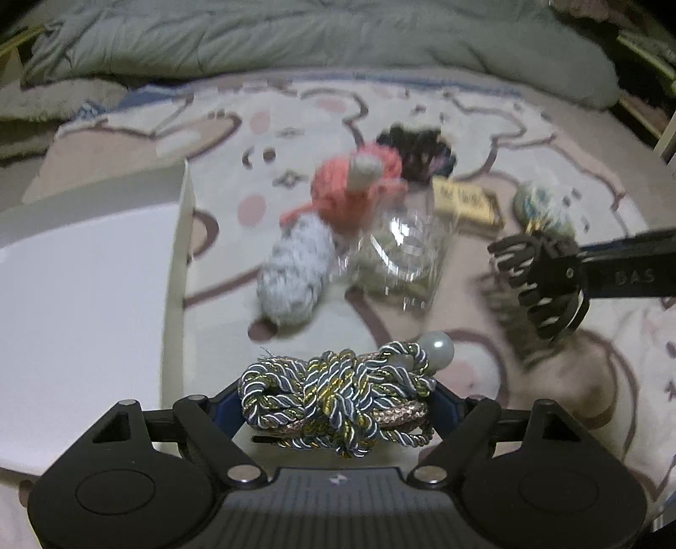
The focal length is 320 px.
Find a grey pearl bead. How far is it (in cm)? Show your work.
Pixel: (440, 347)
Opposite edges: (432, 331), (443, 368)
Size in the image = √((443 - 432)² + (368 - 331)²) = 39 px
Real size ≈ 1.8 cm
Depth = focal length × real size / size in the image = 320 × 1.8 / 39 = 14.8 cm
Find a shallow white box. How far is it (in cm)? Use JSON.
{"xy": [92, 260], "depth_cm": 23.7}
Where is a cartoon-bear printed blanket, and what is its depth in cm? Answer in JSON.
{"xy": [254, 143], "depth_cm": 33.2}
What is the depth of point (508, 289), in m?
0.25
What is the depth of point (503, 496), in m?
0.05
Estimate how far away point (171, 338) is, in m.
0.18
